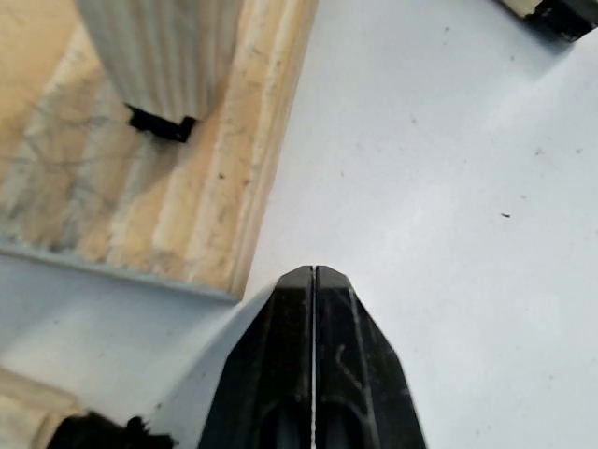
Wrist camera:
**Question:** Which is farther out, the surface at x=484, y=201 or the surface at x=8, y=120?
**Answer:** The farther one is the surface at x=484, y=201.

**Question:** How much distance separates the camera from the surface at x=395, y=298?
**Answer:** It's about 0.105 metres away.

**Question:** Which is at a greater distance from the camera, the surface at x=104, y=156 or the surface at x=302, y=95?
**Answer:** The surface at x=302, y=95 is more distant.

**Question:** Give the depth of the surface at x=114, y=160 relative to the camera.
**Answer:** Estimated at 0.083 metres.

**Question:** Determine the distance from the surface at x=114, y=160 to the surface at x=484, y=201.
**Answer:** approx 0.139 metres

